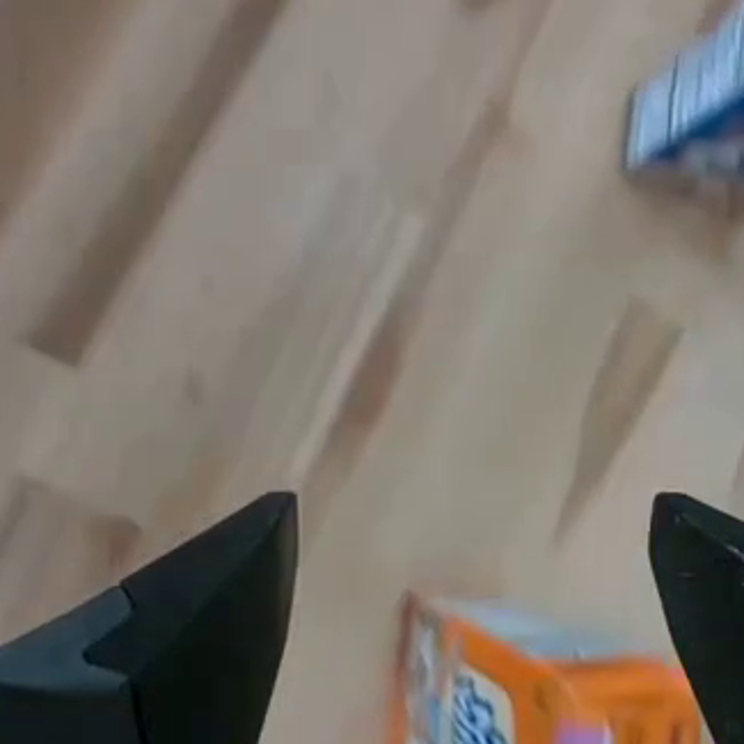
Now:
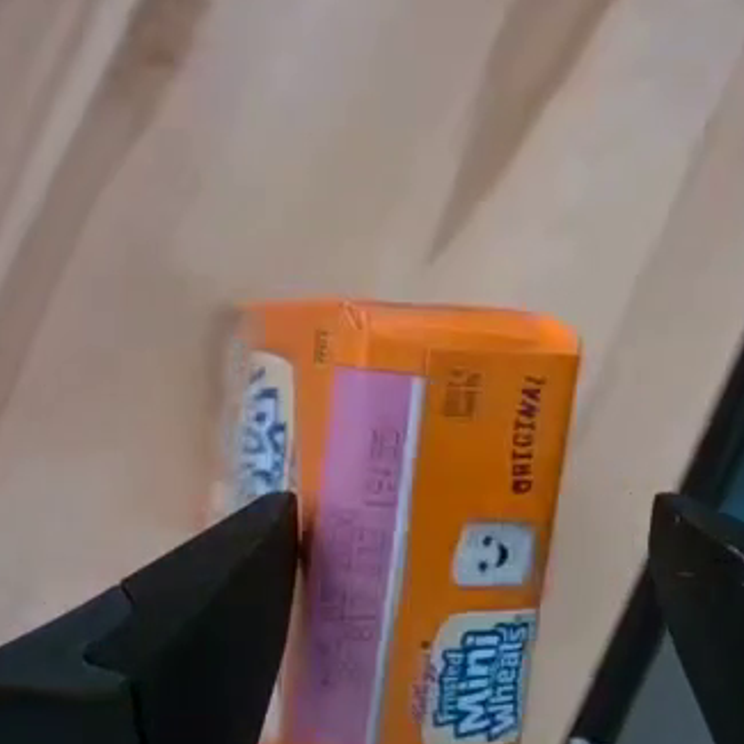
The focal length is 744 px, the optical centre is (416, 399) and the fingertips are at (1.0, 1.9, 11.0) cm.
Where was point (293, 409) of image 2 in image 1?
[513, 733]
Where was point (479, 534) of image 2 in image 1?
out of view
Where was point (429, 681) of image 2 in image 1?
out of view
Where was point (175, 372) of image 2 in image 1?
[373, 645]
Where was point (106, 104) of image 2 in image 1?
[327, 452]
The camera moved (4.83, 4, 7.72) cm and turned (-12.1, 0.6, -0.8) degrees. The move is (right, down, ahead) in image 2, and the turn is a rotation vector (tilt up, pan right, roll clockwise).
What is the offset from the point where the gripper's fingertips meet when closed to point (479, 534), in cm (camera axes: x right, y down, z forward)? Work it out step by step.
Same point in image 1: out of view, so can't triangulate
Depth by eye ≈ 10.2 cm
Right of the camera = (x − centre x) × depth / focal length = (479 − 416) × 10.2 / 744 = 0.9 cm
Down from the camera = (y − centre y) × depth / focal length = (534 − 399) × 10.2 / 744 = 1.9 cm
Offset = (right, down, depth) − fingertips = (0.9, 1.9, 10.2) − (1.0, 1.9, 11.0) = (-0.1, 0.0, -0.8) cm
Between the fingers? yes
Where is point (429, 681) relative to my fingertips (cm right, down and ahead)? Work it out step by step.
Same point in image 1: out of view, so can't triangulate
Depth by eye ≈ 10.3 cm
Right of the camera = (x − centre x) × depth / focal length = (429 − 416) × 10.3 / 744 = 0.2 cm
Down from the camera = (y − centre y) × depth / focal length = (681 − 399) × 10.3 / 744 = 3.9 cm
Offset = (right, down, depth) − fingertips = (0.2, 3.9, 10.3) − (1.0, 1.9, 11.0) = (-0.8, 2.0, -0.7) cm
Between the fingers? maybe
